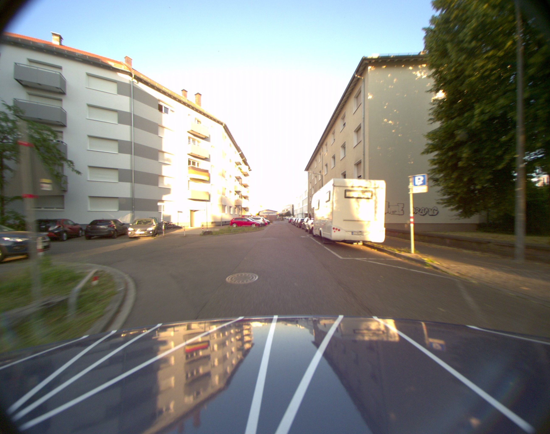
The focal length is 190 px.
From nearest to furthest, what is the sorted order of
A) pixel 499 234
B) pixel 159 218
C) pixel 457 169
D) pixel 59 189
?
1. pixel 457 169
2. pixel 499 234
3. pixel 59 189
4. pixel 159 218

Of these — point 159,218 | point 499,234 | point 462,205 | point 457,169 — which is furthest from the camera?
point 159,218

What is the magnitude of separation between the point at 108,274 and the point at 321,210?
9.37 metres

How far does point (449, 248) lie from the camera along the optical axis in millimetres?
8355

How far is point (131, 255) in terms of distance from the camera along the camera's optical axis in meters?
8.55

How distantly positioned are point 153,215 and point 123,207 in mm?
2692

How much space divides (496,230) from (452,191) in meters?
8.27

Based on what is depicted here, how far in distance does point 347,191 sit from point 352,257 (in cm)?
284

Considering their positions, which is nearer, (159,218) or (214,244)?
(214,244)

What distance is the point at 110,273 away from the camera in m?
5.81

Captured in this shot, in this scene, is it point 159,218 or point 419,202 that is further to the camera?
point 159,218

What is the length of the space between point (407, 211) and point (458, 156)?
747 centimetres

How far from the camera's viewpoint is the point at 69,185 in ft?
55.9

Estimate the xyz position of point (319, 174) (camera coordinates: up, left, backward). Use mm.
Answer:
(7170, -6897, -30871)

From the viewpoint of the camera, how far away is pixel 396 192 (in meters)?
14.8

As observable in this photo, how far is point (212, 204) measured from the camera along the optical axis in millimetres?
27970

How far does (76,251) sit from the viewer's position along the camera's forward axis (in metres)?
9.73

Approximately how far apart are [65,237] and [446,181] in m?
22.9

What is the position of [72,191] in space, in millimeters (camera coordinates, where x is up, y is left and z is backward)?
(2494, 18083, -17180)

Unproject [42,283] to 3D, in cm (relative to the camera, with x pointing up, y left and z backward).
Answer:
(-142, 513, -424)

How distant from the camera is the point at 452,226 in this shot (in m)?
14.8

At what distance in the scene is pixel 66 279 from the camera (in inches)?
180

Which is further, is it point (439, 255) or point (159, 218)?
point (159, 218)
